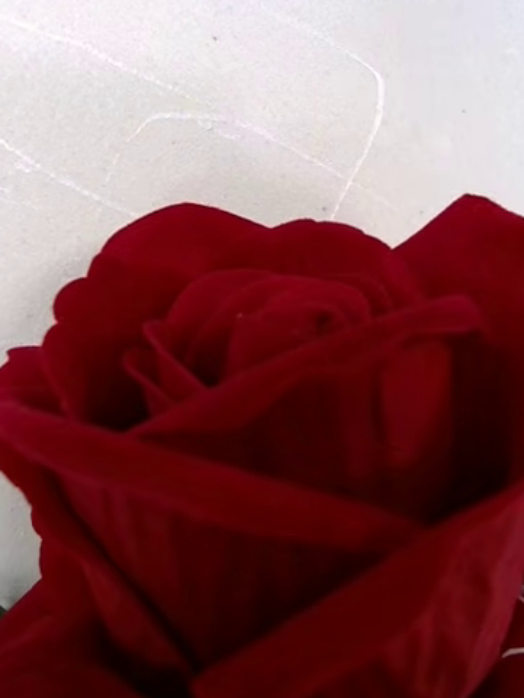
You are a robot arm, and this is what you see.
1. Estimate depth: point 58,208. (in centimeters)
10.4 centimeters.
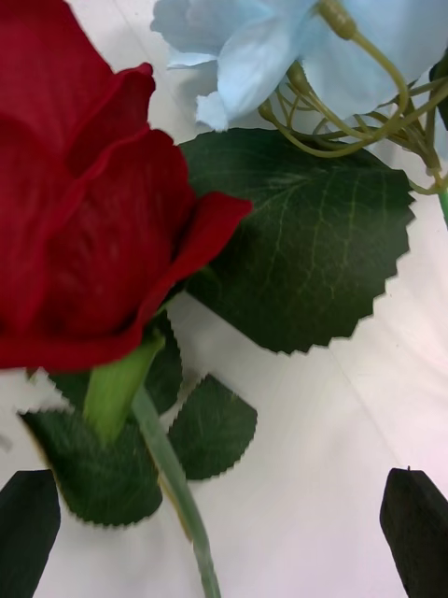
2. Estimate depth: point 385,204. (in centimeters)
9.9 centimeters.
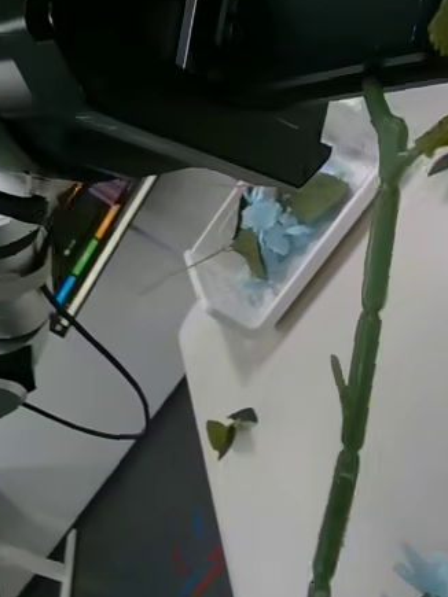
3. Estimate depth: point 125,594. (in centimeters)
242.1 centimeters.
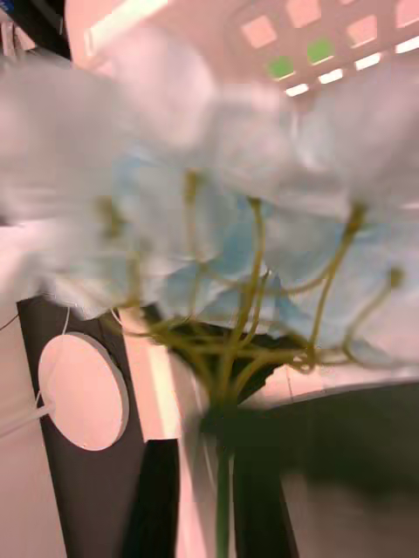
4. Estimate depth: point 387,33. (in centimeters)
20.5 centimeters.
